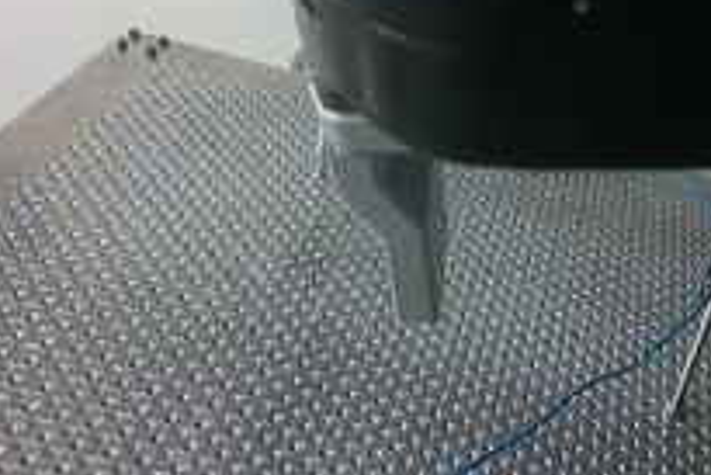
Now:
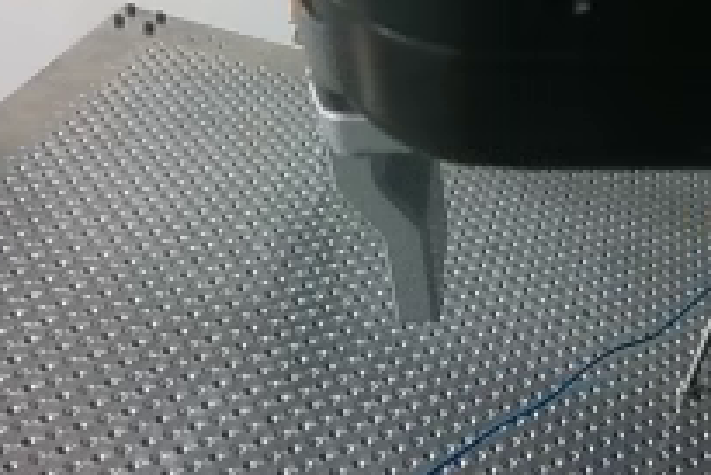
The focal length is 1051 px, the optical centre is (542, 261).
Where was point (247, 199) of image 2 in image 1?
[246, 222]
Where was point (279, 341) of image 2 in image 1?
[272, 362]
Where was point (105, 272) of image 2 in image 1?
[105, 293]
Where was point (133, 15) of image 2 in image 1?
[136, 40]
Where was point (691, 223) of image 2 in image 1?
[682, 246]
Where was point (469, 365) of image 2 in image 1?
[459, 387]
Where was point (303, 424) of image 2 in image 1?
[294, 445]
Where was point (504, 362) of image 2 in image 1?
[494, 383]
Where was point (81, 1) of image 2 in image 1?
[87, 23]
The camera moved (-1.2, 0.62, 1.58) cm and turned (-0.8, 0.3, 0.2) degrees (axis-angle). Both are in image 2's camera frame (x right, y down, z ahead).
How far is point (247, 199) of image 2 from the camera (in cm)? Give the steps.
Match in image 1: (246, 222)
Lens distortion: small
Corrected for the turn = (246, 222) rotated by (0.8, -0.3, -0.2) degrees = (240, 208)
Parallax in y = 208 - 199 = 9 px, too small to triangulate
Estimated depth: about 84.5 cm
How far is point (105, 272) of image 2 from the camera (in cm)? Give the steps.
Match in image 1: (105, 293)
Lens distortion: small
Corrected for the turn = (105, 293) rotated by (0.8, -0.3, -0.2) degrees = (99, 280)
Parallax in y = 280 - 272 = 8 px, too small to triangulate
Estimated depth: about 73.4 cm
